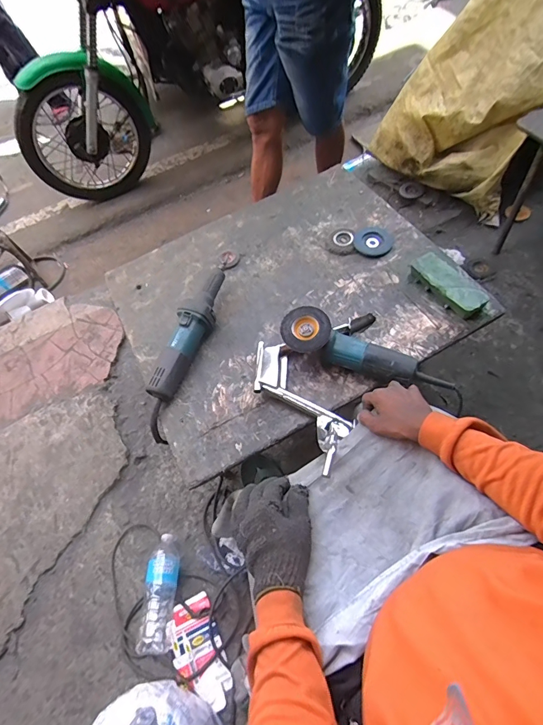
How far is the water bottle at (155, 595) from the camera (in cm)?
96.3
